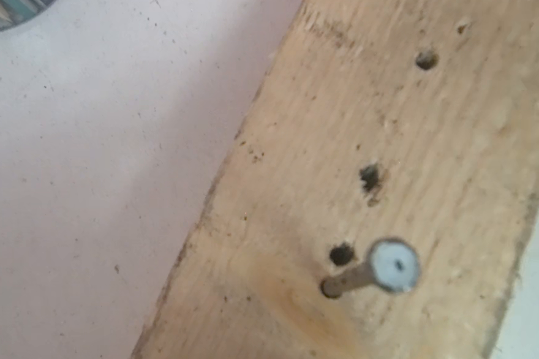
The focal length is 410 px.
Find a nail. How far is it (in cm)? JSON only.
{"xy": [388, 268], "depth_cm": 6.1}
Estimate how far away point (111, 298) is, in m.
0.144
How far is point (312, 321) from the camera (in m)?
0.103
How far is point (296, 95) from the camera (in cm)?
11.5
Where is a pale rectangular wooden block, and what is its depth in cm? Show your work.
Pixel: (245, 349)
Edges: (196, 226), (494, 340)
Span in the image = √((494 − 196)² + (340 − 226)²) = 319 px
True span ≈ 7.8 cm
Depth = focal length × true span ÷ span in the image = 410 × 7.8 ÷ 319 = 10.0 cm
